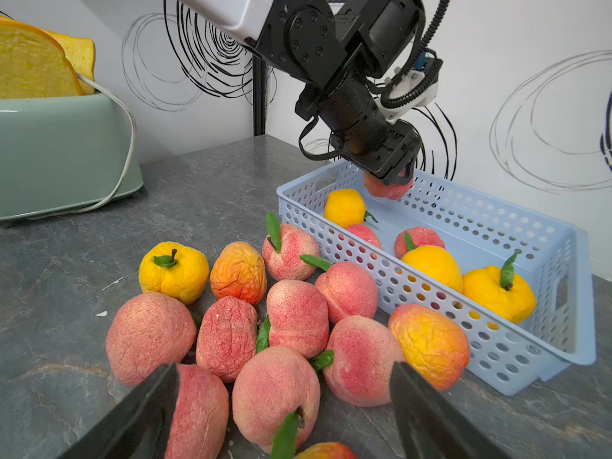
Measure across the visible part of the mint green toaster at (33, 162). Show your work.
Real size ≈ 16.2 cm
Edge pixels: (33, 98), (33, 217)
Size in the image = 217 - 98 = 119 px
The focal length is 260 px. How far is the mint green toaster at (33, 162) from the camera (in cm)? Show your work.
Depth = focal length * real size / size in the image = 260 * 16.2 / 119 = 35.4 cm
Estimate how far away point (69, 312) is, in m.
0.292
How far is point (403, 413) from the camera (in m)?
0.087
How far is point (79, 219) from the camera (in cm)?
42.7
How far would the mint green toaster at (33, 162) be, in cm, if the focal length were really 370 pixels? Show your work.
Depth = focal length * real size / size in the image = 370 * 16.2 / 119 = 50.4 cm
